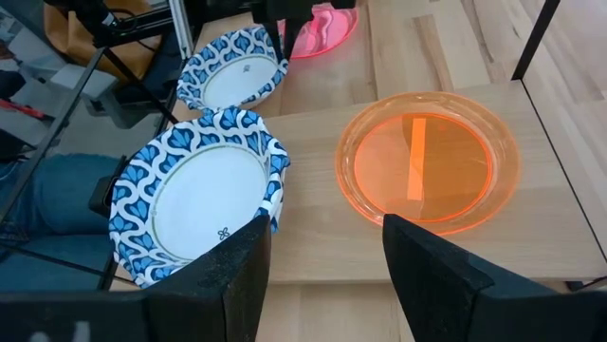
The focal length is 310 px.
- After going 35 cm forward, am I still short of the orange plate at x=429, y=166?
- no
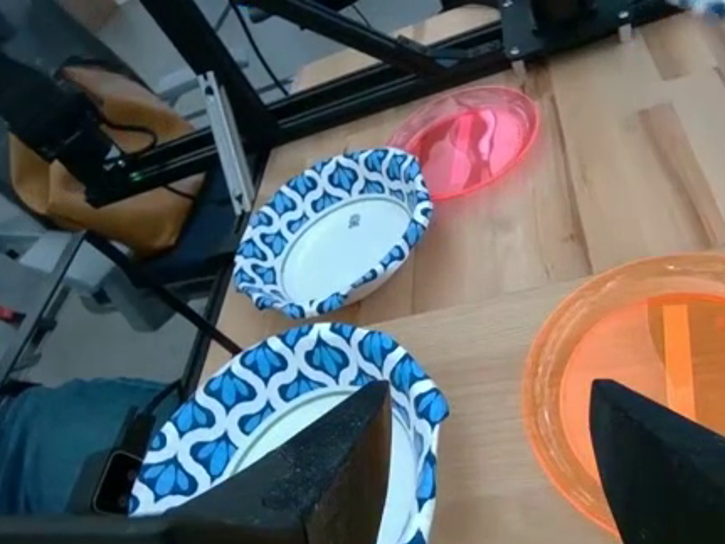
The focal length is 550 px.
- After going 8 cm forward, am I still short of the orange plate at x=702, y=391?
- yes
